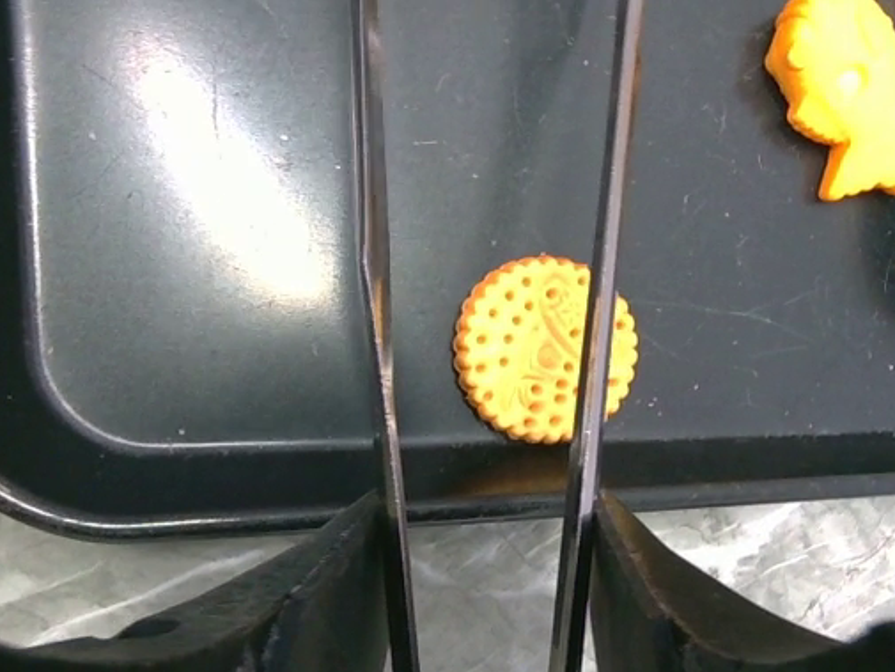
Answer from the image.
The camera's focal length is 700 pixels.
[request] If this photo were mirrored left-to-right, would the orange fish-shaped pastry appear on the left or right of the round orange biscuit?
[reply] left
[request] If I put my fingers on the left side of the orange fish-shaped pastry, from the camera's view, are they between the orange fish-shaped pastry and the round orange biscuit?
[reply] yes
